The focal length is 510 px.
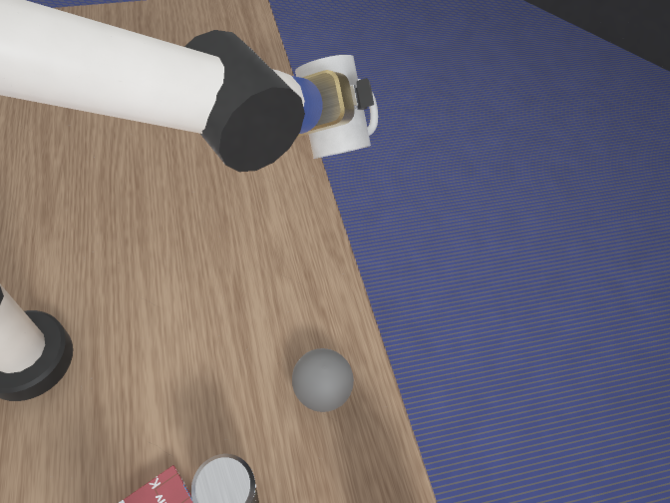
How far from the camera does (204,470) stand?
16.64 inches

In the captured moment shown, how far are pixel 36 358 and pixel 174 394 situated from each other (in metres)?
0.160

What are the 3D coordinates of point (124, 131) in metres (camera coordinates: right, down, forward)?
(-0.350, -0.199, 0.828)

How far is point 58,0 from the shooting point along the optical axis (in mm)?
2239

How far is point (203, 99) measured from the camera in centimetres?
36.7

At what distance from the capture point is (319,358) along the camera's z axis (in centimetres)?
56.1

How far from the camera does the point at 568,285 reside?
1.586 metres

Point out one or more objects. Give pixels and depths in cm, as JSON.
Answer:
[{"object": "ball", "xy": [322, 380], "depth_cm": 54.7}]

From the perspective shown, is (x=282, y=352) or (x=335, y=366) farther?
(x=282, y=352)

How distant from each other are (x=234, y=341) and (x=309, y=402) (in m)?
0.136

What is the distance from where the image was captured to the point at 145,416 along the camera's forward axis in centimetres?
57.2

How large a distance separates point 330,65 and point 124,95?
297 mm

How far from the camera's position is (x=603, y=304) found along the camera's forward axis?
1.559 meters

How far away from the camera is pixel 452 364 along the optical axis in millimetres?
1403

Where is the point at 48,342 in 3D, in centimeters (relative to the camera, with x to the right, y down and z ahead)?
(-33.3, 10.6, 57.4)

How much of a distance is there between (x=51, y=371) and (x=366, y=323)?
37.8 cm

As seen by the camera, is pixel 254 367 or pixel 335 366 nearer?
pixel 335 366
